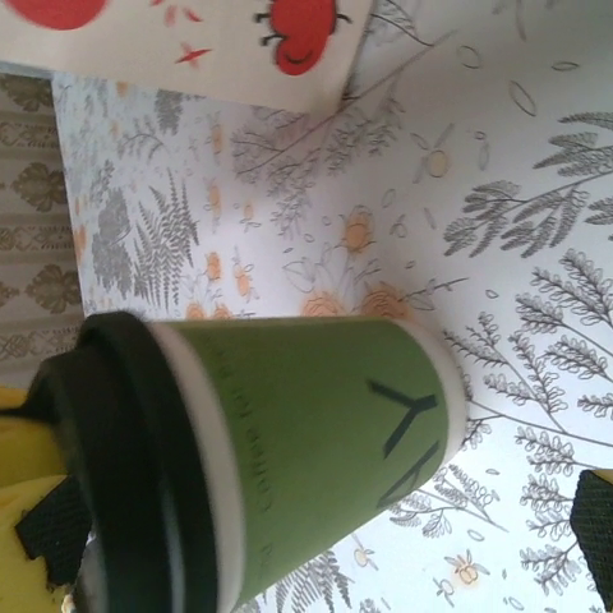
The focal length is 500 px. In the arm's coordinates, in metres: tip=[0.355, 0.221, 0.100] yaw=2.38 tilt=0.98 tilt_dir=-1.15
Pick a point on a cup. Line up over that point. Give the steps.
Cup: pixel (296, 436)
Going straight down, the gripper lands at: (569, 403)
Gap right in the image ≈ -0.025 m
Gap up in the image ≈ 0.003 m
Image right, in the arm's axes = (cos(yaw), sin(yaw)) = (cos(2.38), sin(2.38)) = (-0.724, 0.690)
Image up, in the arm's axes = (-sin(yaw), cos(yaw)) = (-0.690, -0.724)
Move = gap right · image right + gap up · image up = -0.025 · (-0.724, 0.690) + 0.003 · (-0.690, -0.724) = (0.016, -0.019) m
New position = tip + move = (0.355, 0.221) + (0.016, -0.019) = (0.371, 0.202) m
Length of the move = √(0.016² + (-0.019)²) = 0.025 m
Already lined up (within 0.02 m)? 0.025 ≥ 0.02, so no
